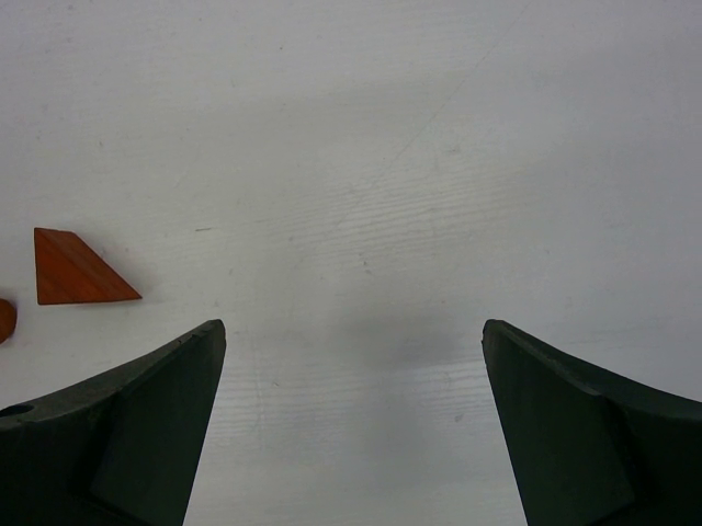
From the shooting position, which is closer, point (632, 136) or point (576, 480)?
point (576, 480)

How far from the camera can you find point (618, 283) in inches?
9.13

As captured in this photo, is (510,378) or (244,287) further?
(244,287)

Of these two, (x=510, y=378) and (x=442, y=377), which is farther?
(x=442, y=377)

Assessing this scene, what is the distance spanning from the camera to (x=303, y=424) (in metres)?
0.240

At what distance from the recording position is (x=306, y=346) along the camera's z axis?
0.240m

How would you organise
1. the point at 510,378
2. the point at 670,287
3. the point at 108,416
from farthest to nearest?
the point at 670,287, the point at 510,378, the point at 108,416

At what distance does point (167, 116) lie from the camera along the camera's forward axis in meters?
0.245

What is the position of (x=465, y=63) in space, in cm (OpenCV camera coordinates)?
(5.8, -11.4, 23.7)

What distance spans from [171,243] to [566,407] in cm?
21.9

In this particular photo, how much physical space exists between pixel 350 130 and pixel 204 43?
9.8 centimetres

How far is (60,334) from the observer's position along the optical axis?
0.241 metres

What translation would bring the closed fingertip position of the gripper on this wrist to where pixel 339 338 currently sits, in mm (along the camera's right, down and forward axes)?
(-10, 20, 90)

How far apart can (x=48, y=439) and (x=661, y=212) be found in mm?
275

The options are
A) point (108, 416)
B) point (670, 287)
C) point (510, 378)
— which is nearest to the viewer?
point (108, 416)

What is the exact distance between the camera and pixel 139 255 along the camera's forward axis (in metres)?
0.245

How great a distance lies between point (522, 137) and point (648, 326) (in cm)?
12.3

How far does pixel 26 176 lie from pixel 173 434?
8.81 inches

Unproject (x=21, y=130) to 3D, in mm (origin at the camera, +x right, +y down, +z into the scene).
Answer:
(-197, -81, 248)

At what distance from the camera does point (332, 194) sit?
240 millimetres

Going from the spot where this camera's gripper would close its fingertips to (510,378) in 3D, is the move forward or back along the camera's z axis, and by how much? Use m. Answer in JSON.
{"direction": "back", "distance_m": 0.026}

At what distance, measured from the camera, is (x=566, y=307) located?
0.764 ft

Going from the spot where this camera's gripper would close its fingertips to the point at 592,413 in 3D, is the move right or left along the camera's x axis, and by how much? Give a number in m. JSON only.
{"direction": "right", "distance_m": 0.045}

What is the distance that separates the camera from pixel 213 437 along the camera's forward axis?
242 millimetres

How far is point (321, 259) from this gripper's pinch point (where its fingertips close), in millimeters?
95

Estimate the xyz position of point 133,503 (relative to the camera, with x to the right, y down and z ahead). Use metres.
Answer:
(-0.047, 0.049, 0.089)

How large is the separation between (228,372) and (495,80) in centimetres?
22.0
